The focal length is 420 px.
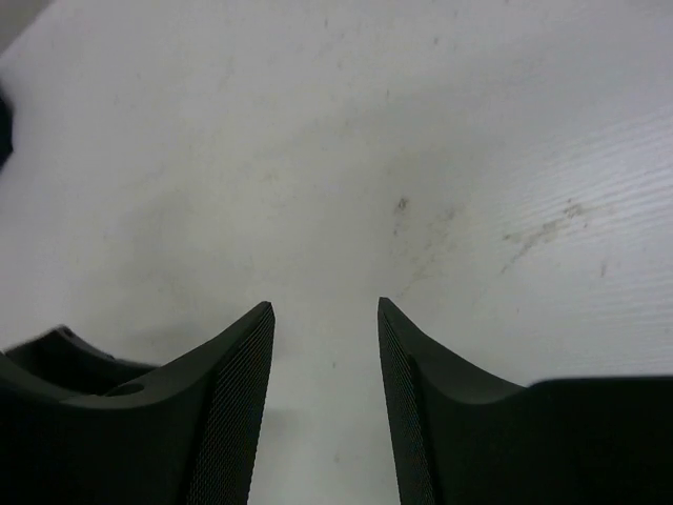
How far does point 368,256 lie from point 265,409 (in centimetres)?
14.0

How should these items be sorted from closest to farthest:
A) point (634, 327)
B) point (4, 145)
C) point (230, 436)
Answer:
1. point (230, 436)
2. point (634, 327)
3. point (4, 145)

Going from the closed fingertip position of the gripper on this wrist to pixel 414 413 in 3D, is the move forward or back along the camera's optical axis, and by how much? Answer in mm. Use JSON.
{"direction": "back", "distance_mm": 67}

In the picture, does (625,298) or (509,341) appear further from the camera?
(509,341)

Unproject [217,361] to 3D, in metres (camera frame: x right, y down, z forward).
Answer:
(-0.027, 0.023, 0.092)

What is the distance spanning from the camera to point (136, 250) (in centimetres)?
40.5

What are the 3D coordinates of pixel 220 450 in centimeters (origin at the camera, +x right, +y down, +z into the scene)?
(-2.5, 4.1, 8.7)

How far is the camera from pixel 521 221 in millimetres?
231

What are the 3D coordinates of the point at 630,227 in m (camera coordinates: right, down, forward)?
(0.147, -0.014, 0.205)

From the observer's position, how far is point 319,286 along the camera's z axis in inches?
11.57

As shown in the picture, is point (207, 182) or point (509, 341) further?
point (207, 182)

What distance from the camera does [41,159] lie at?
52.6 centimetres

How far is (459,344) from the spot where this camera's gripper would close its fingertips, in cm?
12.4

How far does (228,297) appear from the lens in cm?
33.6

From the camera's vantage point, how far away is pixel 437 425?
6.3 centimetres

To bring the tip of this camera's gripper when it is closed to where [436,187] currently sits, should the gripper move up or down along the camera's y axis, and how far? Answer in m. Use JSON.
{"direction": "up", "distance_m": 0.062}

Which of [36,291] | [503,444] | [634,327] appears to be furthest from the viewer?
[36,291]

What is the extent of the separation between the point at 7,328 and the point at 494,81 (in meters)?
0.622

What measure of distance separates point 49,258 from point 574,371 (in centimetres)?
54.7

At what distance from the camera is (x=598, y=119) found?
0.711 feet

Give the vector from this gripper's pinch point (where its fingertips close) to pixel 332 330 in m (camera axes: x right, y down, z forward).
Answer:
(0.001, 0.032, 0.136)

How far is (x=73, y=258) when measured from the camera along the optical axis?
46.4 cm

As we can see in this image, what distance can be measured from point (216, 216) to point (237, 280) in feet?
0.202

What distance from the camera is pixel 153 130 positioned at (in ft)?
1.345

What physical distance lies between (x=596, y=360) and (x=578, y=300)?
0.101ft

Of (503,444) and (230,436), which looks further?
(230,436)

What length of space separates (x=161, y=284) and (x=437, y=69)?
29.4 cm
